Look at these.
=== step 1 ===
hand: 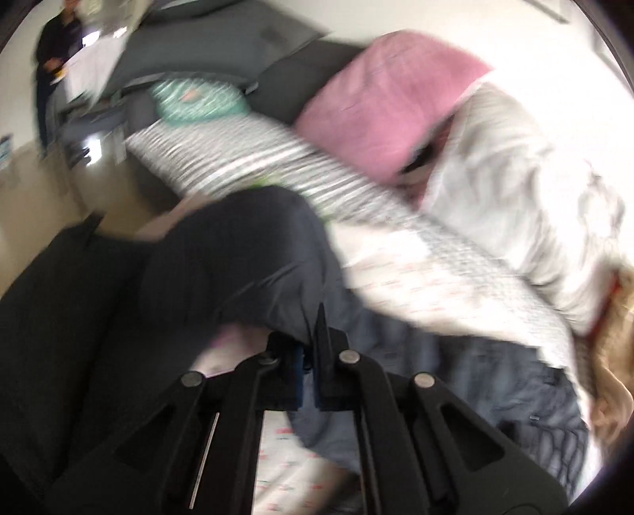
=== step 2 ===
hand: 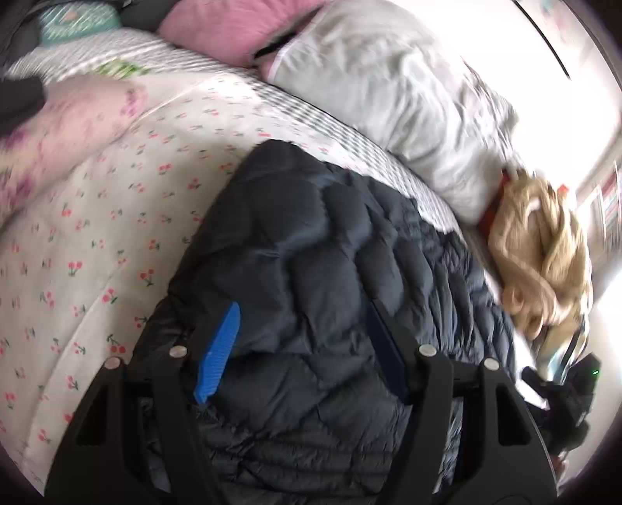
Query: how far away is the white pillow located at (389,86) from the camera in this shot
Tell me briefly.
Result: 0.469 m from the camera.
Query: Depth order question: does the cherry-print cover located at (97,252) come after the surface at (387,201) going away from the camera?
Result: Nope
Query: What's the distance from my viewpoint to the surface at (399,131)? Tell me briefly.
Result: Approximately 0.538 m.
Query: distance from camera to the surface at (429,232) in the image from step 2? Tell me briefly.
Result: Approximately 0.362 m.
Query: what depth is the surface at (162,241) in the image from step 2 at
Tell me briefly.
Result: About 0.190 m.
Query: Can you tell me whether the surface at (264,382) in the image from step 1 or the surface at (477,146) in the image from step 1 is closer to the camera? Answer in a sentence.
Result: I'd say the surface at (264,382) in the image from step 1.
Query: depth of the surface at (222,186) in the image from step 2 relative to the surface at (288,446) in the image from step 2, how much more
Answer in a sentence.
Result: Depth difference is 0.111 m.
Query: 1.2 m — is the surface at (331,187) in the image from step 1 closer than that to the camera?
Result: Yep
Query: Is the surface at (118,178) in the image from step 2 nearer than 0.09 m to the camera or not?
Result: Nope
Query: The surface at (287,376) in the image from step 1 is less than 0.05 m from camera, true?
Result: Nope
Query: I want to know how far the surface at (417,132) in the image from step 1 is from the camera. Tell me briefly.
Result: Roughly 0.550 m.
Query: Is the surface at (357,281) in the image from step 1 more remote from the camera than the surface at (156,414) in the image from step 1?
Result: Yep
